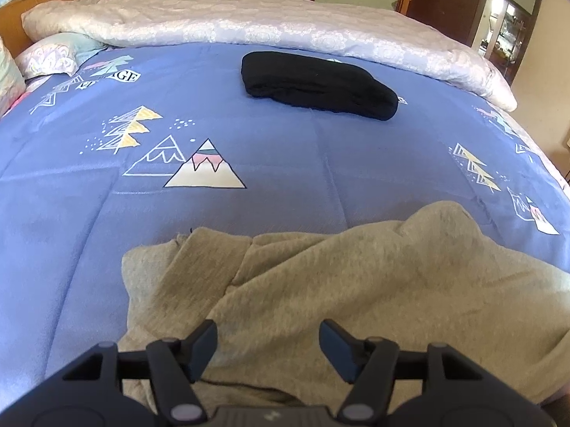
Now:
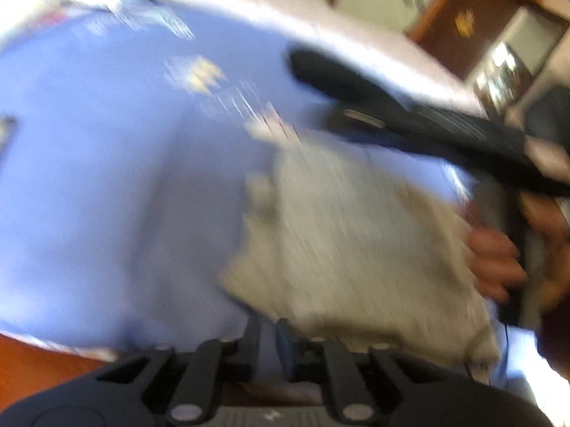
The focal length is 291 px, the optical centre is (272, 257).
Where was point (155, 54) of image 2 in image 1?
[93, 114]
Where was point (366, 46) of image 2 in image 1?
[342, 31]
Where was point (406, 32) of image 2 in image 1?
[395, 6]
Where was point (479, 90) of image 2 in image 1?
[490, 50]
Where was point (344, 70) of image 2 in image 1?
[305, 65]
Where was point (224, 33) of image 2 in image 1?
[176, 63]
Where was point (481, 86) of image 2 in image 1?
[490, 46]
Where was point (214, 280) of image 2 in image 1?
hidden
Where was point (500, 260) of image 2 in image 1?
hidden
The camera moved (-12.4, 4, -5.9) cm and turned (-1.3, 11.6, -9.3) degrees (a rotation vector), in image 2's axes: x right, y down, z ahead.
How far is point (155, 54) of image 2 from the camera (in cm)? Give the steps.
Match in image 1: (93, 114)
Lens distortion: too large to triangulate
Depth by eye: about 35.0 cm
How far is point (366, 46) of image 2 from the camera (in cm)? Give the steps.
Match in image 1: (342, 31)
Lens distortion: too large to triangulate
Depth by eye: about 70.5 cm
